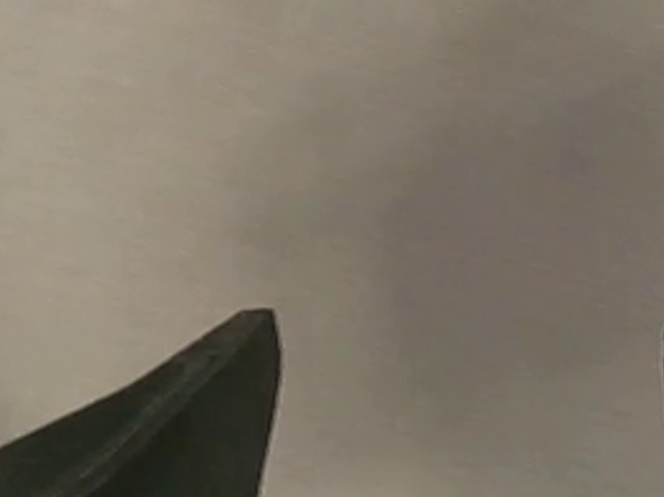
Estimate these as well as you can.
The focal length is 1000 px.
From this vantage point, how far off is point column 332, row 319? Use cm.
Around 20.7 cm.
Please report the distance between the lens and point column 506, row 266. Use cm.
The camera is 19.4 cm from point column 506, row 266.
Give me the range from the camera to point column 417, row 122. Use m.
Estimated at 0.190 m.
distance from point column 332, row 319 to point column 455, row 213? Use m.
Somewhere around 0.035 m.
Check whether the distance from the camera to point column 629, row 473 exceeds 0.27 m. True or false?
false
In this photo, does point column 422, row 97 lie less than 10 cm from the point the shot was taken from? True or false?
false
